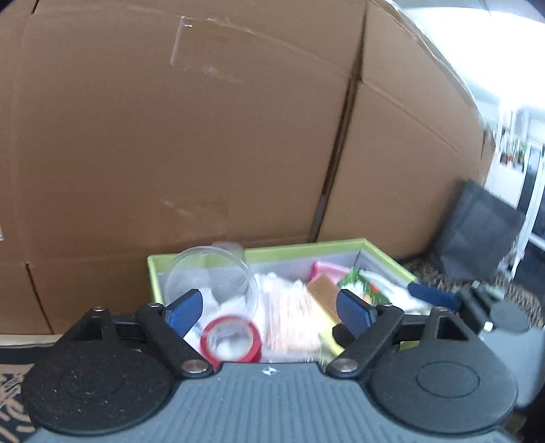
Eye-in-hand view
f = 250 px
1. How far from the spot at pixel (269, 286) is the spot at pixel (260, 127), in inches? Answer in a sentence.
The spot at pixel (260, 127) and the spot at pixel (269, 286) are 6.0 inches apart.
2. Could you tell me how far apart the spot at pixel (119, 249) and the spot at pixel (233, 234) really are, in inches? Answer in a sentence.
distance from the spot at pixel (119, 249) to the spot at pixel (233, 234) is roughly 4.7 inches
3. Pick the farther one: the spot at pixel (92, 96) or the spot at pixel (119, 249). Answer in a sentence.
Depth comparison of the spot at pixel (92, 96) and the spot at pixel (119, 249): the farther is the spot at pixel (119, 249).
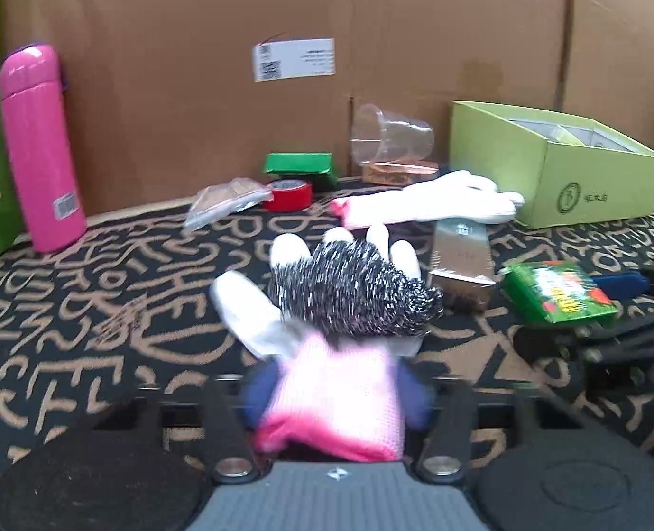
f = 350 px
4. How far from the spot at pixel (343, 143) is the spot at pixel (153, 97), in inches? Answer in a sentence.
The spot at pixel (153, 97) and the spot at pixel (343, 143) are 8.3 inches apart.
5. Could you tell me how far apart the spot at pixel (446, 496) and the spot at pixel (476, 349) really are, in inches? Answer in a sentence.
distance from the spot at pixel (446, 496) to the spot at pixel (476, 349) is roughly 5.5 inches
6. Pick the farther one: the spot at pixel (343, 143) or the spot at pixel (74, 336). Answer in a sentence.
Depth comparison of the spot at pixel (343, 143) and the spot at pixel (74, 336): the farther is the spot at pixel (343, 143).
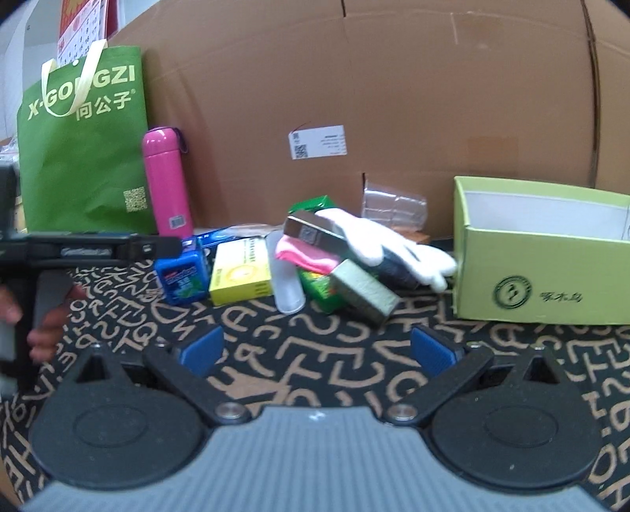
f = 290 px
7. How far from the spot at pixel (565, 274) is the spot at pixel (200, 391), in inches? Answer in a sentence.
The spot at pixel (200, 391) and the spot at pixel (565, 274) are 10.2 inches apart.
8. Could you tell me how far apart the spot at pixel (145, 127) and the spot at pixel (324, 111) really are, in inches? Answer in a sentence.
distance from the spot at pixel (145, 127) to the spot at pixel (324, 111) is roughly 13.2 inches
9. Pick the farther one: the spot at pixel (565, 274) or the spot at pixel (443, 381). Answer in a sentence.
Depth comparison of the spot at pixel (565, 274) and the spot at pixel (443, 381): the farther is the spot at pixel (565, 274).
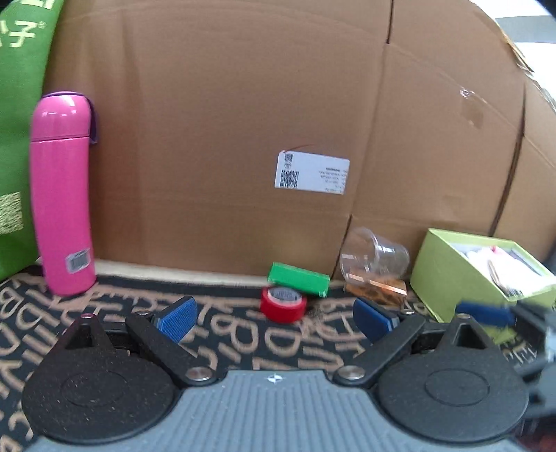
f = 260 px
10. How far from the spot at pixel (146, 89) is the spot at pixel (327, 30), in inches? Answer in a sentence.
The spot at pixel (327, 30) and the spot at pixel (146, 89) are 7.7 inches apart.
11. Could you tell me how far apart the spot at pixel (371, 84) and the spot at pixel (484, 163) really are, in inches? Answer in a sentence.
distance from the spot at pixel (371, 84) to the spot at pixel (484, 163) is roughly 9.7 inches
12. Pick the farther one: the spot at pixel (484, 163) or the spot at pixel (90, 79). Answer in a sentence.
Depth comparison of the spot at pixel (484, 163) and the spot at pixel (90, 79): the farther is the spot at pixel (484, 163).
